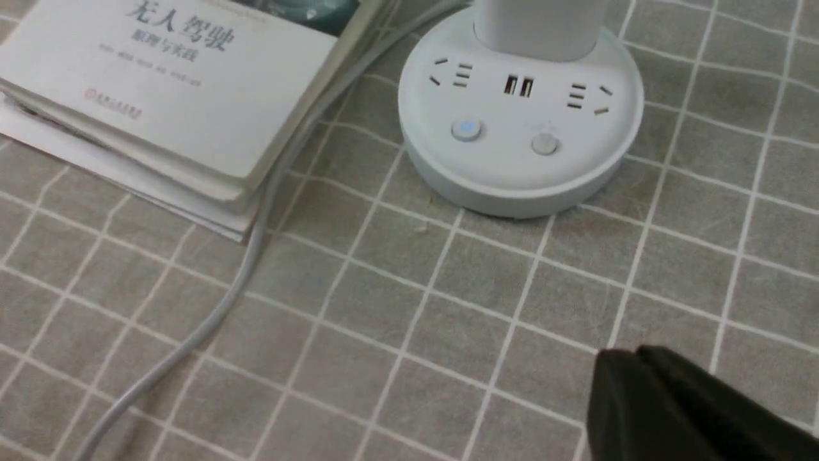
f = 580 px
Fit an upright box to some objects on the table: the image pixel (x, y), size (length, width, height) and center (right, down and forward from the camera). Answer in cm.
1. round white power strip: [493, 133], [12.9, 11.2, 3.4], [5.8, -6.2, 32.8] cm

